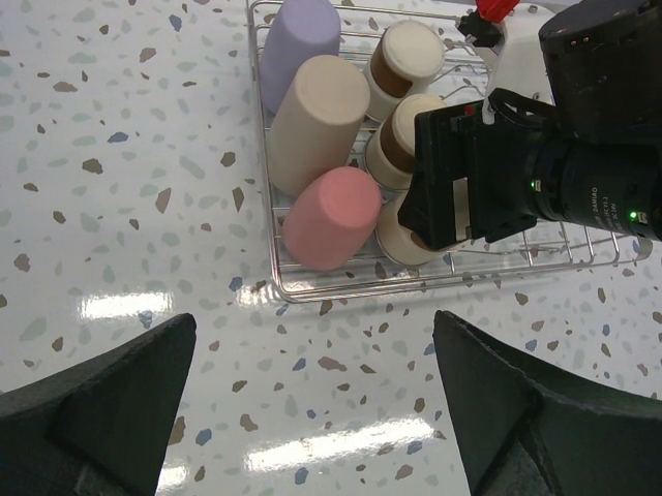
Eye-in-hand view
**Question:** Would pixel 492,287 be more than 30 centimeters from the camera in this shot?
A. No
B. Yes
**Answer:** B

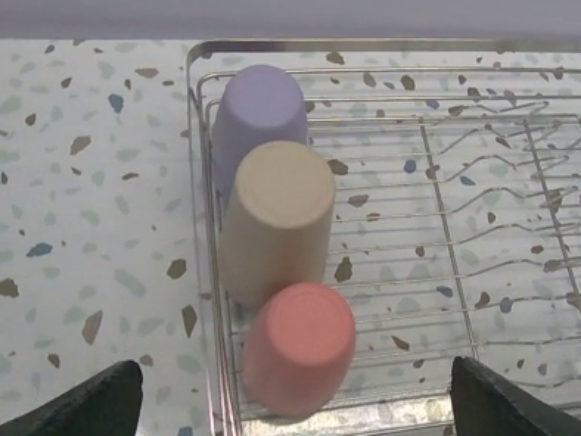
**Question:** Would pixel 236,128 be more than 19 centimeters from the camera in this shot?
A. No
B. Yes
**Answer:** B

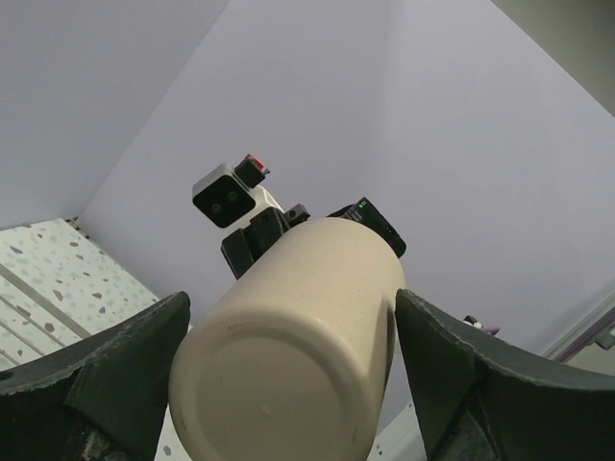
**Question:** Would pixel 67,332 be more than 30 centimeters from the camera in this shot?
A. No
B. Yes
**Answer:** B

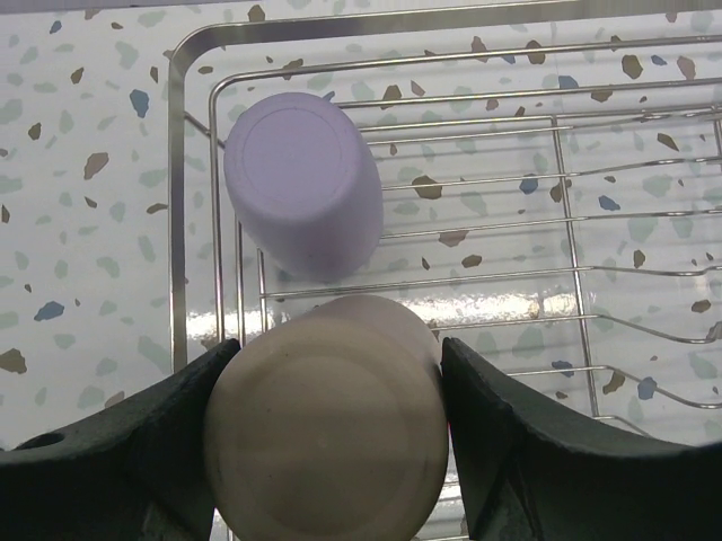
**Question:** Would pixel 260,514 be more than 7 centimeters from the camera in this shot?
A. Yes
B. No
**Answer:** A

